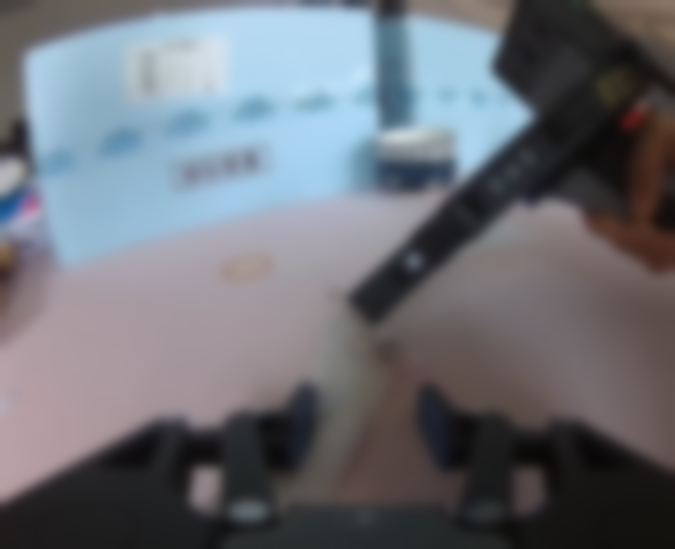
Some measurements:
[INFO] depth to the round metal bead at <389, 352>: 20 cm
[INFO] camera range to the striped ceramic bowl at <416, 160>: 49 cm
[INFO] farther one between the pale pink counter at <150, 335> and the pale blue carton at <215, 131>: the pale blue carton
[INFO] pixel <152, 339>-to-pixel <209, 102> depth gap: 21 cm
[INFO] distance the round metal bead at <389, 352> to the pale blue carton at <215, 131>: 40 cm
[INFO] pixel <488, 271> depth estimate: 29 cm
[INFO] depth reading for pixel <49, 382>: 20 cm
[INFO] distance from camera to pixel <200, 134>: 46 cm
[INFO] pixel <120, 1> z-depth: 292 cm
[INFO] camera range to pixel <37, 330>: 27 cm
